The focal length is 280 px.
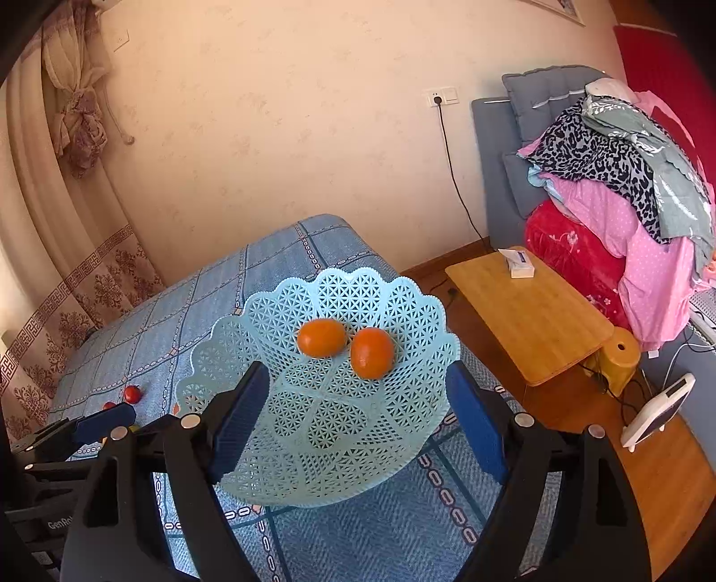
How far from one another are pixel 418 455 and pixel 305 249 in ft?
1.147

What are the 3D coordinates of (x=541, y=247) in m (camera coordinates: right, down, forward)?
(0.834, -0.205, 1.015)

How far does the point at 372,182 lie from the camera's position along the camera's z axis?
3.820 feet

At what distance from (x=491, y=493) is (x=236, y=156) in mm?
1212

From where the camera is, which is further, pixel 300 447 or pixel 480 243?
pixel 480 243

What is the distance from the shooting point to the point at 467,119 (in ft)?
3.563

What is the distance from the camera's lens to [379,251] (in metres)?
1.355

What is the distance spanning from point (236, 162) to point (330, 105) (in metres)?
0.452

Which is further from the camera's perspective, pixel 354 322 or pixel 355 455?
pixel 354 322

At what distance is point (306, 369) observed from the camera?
243 mm

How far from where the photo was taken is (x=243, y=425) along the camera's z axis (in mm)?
85

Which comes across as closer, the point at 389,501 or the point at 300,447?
the point at 389,501

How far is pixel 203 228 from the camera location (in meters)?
1.052

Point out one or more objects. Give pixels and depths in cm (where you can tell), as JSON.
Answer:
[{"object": "curtain", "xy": [67, 179]}, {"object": "pale blue lattice basket", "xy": [421, 403], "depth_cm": 16.7}, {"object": "low wooden table", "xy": [533, 314], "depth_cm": 72.1}, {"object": "tissue box", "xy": [517, 263], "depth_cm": 85.9}]

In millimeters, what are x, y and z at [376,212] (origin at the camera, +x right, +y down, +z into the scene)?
(98, -376, 1243)

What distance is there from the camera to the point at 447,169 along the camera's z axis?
1.212m

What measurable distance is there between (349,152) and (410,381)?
43.40 inches

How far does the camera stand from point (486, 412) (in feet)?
0.250
